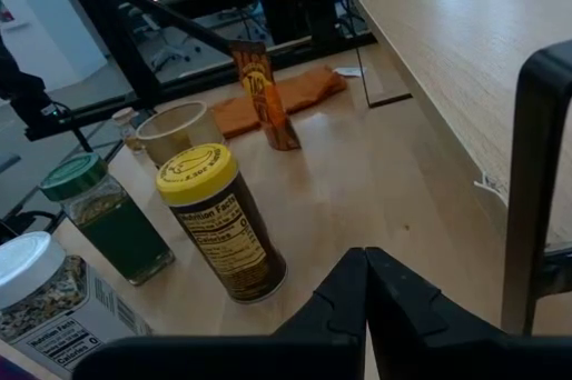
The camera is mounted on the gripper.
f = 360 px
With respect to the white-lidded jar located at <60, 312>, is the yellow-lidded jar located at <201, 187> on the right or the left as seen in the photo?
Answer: right
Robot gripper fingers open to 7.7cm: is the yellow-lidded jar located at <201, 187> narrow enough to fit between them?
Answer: Yes.
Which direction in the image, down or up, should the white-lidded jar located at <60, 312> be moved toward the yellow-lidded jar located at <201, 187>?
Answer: up
